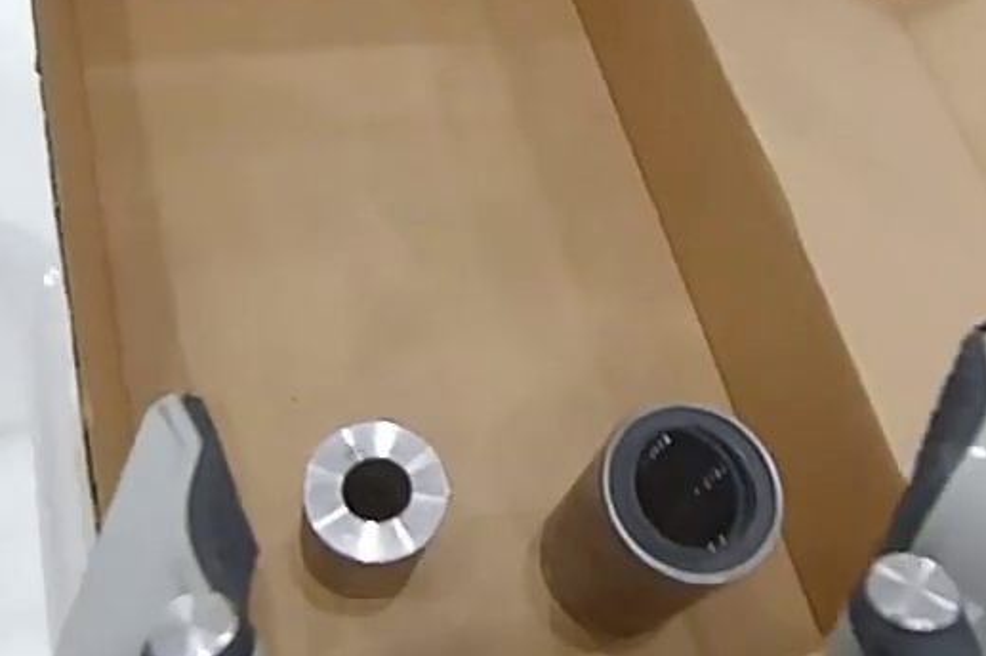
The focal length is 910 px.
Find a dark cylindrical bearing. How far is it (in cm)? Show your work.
Position in the image: (677, 502)
Edges: (610, 437), (701, 596)
Size in the image = √((701 − 610)² + (596 − 437)²) = 183 px
True size ≈ 4.8 cm
Depth = focal length × true size ÷ size in the image = 910 × 4.8 ÷ 183 = 23.9 cm
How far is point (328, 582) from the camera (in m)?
0.270
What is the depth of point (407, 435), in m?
0.249
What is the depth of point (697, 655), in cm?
29.7
